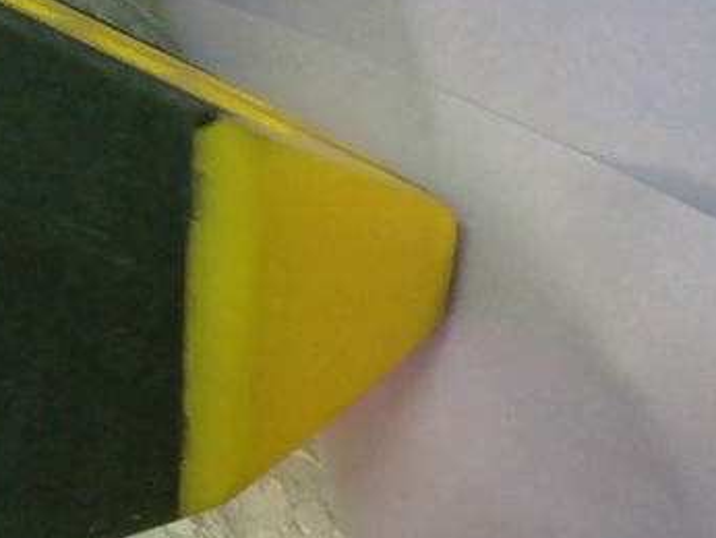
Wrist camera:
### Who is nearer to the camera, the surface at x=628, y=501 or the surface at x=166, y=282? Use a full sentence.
Between the surface at x=628, y=501 and the surface at x=166, y=282, the one closer to the camera is the surface at x=166, y=282.

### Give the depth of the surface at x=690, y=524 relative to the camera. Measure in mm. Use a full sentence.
The camera sees the surface at x=690, y=524 at a depth of 85 millimetres.

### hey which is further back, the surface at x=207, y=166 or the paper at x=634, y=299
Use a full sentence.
Checking the surface at x=207, y=166 against the paper at x=634, y=299, the farther from the camera turns out to be the paper at x=634, y=299.

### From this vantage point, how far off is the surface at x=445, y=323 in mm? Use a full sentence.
By my estimate, the surface at x=445, y=323 is 97 millimetres from the camera.

